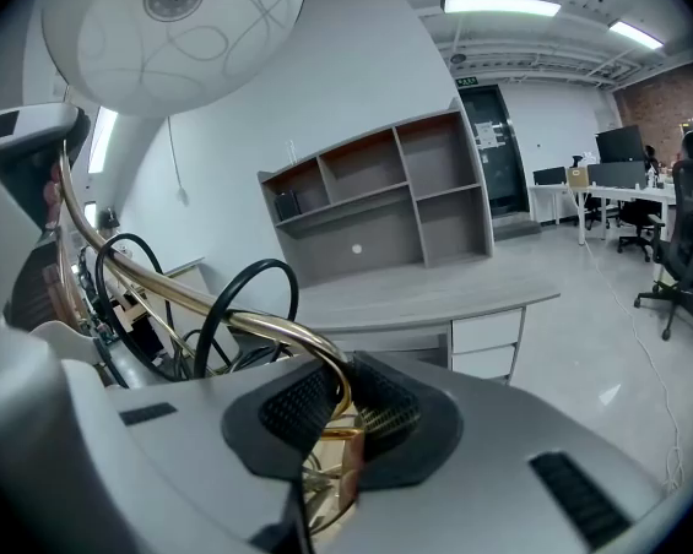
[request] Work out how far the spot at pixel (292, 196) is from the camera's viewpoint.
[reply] The depth is 73.6 centimeters.
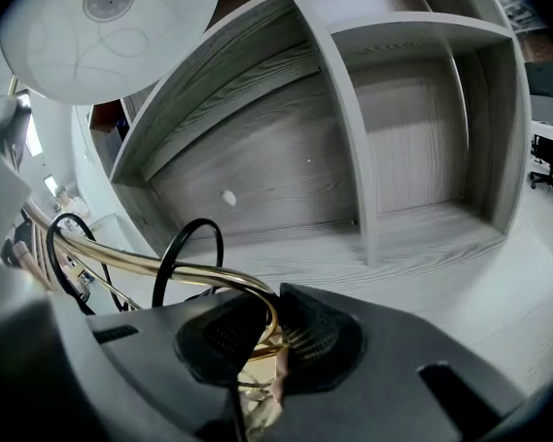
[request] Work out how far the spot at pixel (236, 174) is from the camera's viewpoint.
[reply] The depth is 30.7 centimeters.
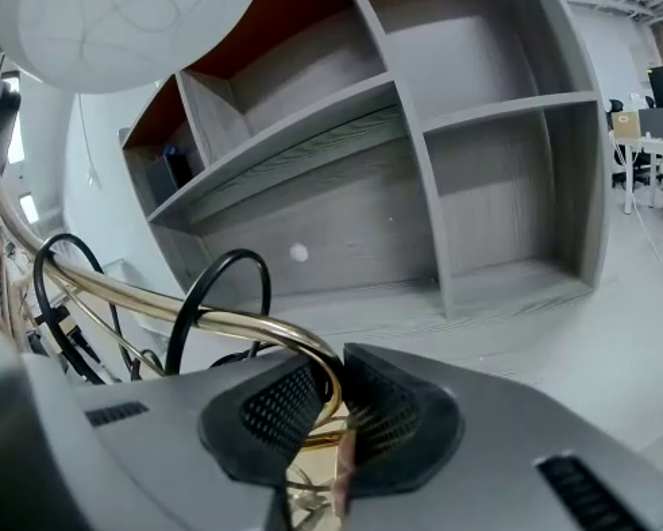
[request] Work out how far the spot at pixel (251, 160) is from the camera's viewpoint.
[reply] The depth is 30.2 centimeters.
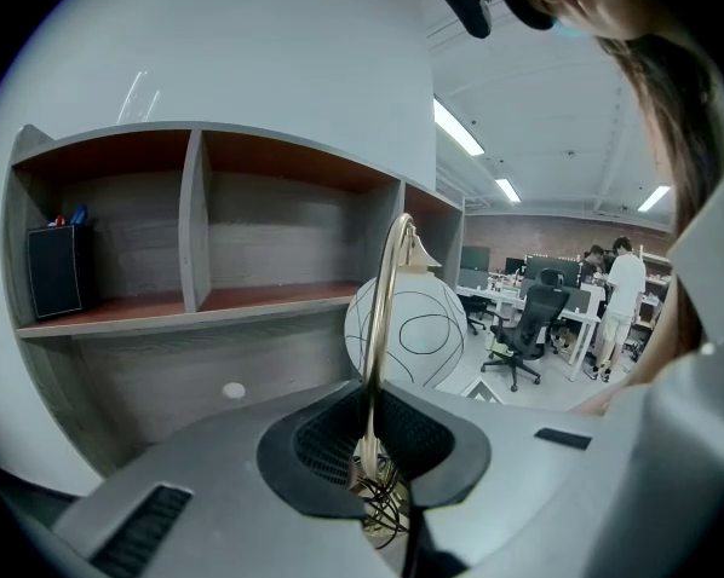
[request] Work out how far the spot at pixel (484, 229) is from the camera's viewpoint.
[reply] The depth is 430.7 centimeters.
